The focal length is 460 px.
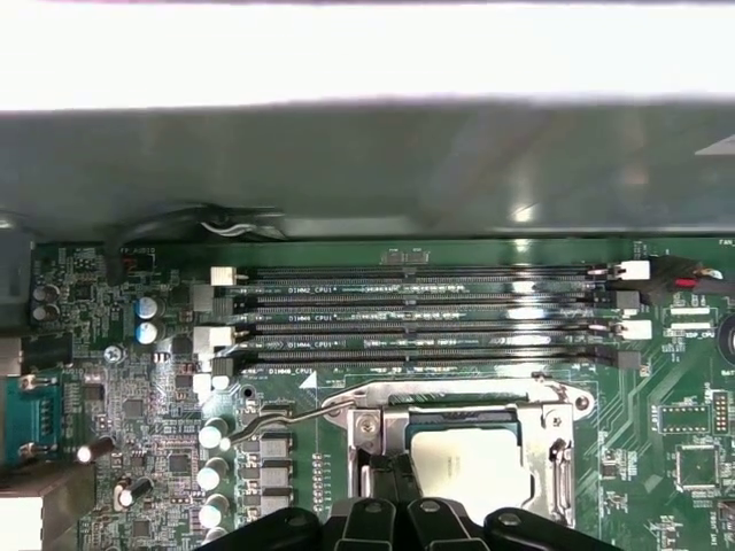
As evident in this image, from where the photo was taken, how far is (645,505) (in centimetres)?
17.2

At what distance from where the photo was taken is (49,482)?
148 mm

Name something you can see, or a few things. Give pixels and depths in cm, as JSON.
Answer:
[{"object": "locking lever", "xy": [281, 421], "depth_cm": 16.7}]

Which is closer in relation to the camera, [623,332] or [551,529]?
[551,529]

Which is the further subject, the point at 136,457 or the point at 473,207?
the point at 136,457

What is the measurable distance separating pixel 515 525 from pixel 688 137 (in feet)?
0.282

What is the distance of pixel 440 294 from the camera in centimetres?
17.0

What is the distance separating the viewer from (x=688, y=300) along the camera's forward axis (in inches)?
6.84

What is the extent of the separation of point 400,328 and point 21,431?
139 millimetres

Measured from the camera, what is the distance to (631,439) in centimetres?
17.2

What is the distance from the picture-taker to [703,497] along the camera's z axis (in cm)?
17.2

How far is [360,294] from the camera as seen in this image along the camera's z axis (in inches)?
6.68

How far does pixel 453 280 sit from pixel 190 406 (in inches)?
4.29

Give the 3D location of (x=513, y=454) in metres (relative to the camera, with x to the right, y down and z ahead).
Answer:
(0.053, 0.063, 0.163)

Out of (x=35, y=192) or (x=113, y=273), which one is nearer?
(x=35, y=192)

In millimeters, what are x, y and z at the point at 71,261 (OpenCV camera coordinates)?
(-112, -8, 169)

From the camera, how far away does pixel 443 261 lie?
17.1 cm

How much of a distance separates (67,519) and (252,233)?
4.54 inches
